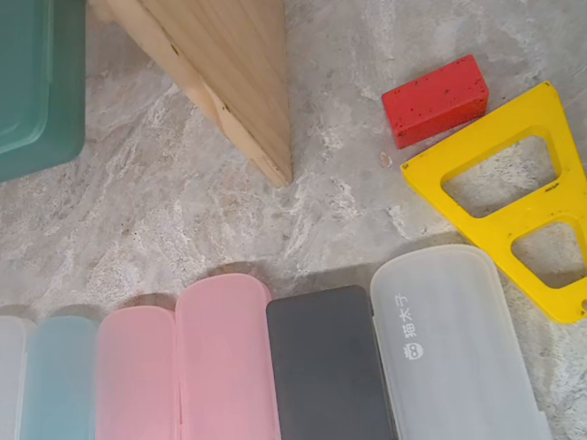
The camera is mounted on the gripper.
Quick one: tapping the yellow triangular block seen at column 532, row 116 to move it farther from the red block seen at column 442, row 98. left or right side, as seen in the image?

left

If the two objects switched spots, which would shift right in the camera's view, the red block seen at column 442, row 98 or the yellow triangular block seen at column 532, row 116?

the red block

